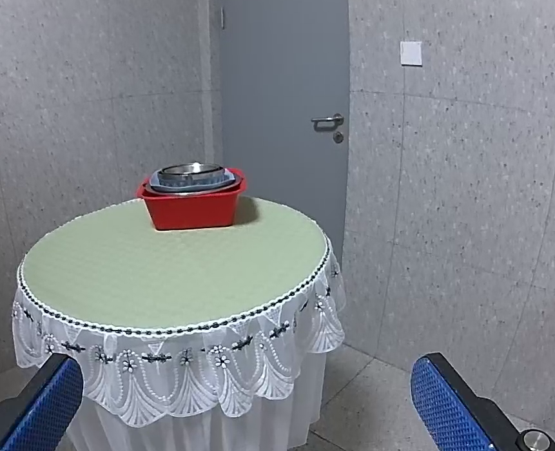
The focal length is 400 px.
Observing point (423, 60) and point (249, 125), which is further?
point (249, 125)

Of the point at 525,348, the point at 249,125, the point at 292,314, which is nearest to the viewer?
the point at 292,314

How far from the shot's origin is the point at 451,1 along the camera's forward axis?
49.63 inches

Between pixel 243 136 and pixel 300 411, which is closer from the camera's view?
pixel 300 411

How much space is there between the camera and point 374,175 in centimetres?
173.2

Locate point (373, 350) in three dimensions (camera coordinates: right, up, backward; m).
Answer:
(0.501, -0.638, -1.956)

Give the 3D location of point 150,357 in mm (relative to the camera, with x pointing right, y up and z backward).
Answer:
(-184, -192, -543)

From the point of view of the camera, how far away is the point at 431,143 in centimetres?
150.8

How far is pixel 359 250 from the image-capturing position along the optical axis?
1881 mm

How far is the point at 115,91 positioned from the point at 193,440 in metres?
1.799

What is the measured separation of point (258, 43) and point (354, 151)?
0.806 metres

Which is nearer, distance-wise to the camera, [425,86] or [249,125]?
[425,86]

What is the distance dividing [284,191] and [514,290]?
125.3cm

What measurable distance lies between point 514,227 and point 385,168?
60.7 centimetres

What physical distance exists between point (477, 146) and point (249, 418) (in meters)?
1.269

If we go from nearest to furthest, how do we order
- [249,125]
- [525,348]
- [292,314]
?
[292,314]
[525,348]
[249,125]

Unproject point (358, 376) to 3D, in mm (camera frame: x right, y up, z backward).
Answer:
(404, -734, -1845)

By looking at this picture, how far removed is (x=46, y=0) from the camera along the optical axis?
1.465 meters

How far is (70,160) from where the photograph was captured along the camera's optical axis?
1791 mm

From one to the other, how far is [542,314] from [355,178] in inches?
40.03

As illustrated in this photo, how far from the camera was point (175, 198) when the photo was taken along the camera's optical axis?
86.4 cm

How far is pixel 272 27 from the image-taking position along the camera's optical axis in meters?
1.898

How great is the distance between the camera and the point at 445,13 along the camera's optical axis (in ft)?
4.247
